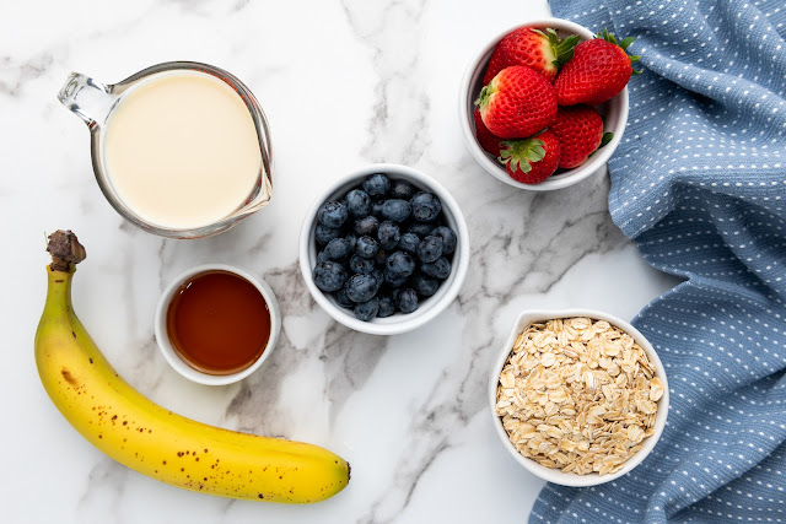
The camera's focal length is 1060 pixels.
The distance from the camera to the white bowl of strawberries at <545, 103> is 49.4cm.
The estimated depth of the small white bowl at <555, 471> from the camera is 53.1cm.
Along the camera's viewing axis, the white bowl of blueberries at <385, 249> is 50.6cm out.
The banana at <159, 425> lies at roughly 53.8cm from the camera.
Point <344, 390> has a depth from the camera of 57.0cm.
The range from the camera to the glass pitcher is 51.0cm.
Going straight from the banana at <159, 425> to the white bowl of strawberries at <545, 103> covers 25.1cm.
